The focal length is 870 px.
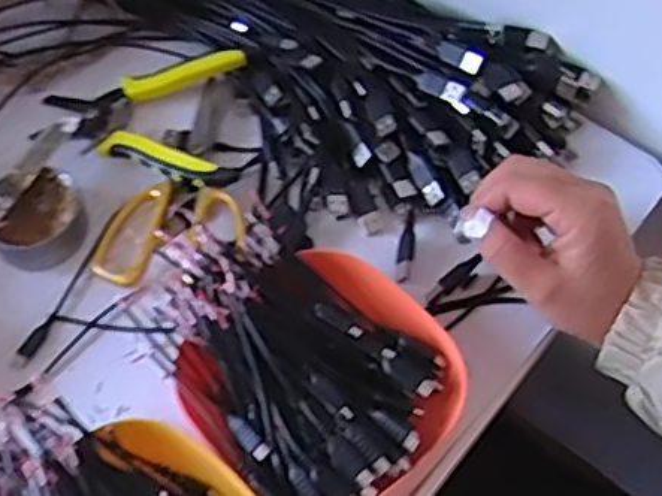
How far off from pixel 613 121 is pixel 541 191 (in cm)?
15.5

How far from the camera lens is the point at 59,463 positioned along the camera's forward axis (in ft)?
1.407

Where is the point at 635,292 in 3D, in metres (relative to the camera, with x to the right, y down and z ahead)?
(0.162, 0.023, 0.471)

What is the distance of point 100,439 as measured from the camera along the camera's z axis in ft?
1.478

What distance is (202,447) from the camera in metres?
0.447

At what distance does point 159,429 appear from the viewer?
0.451 m

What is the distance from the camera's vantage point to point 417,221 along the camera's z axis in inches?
21.64

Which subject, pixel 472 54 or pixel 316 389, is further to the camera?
pixel 472 54

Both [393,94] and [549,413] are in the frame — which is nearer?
[393,94]

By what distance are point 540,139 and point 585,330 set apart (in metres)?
0.133

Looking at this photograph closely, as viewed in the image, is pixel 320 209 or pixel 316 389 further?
pixel 320 209

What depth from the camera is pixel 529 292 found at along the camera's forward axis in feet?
1.537

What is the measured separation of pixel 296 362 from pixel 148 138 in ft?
0.678

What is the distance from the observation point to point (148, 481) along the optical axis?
0.436 m

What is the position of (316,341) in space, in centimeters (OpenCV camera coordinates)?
(-0.8, 5.0, 46.9)

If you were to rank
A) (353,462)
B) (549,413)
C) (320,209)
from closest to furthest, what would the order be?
(353,462)
(320,209)
(549,413)

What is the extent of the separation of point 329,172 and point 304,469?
196 millimetres

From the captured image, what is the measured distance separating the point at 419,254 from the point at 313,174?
86 mm

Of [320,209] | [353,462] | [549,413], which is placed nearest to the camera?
[353,462]

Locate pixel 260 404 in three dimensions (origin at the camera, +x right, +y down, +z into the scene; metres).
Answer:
(-0.037, 0.082, 0.454)

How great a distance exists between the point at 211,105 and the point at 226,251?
0.503 ft

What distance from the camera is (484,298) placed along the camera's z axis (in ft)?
1.716

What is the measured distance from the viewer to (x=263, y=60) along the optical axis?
0.598 m
